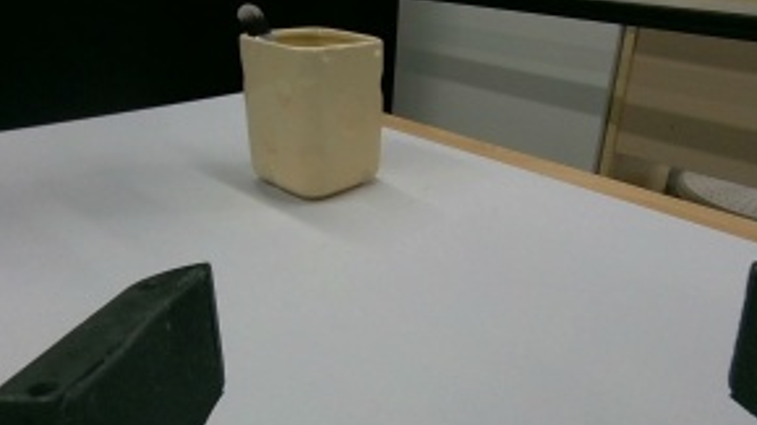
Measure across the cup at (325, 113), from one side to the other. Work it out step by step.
Physical size ≈ 9.8 cm
Opposite edges: (246, 113), (379, 113)
Size in pixels = 379 − 246 = 133 px
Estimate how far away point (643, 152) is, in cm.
150.8
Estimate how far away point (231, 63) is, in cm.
125.9
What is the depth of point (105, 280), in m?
0.312
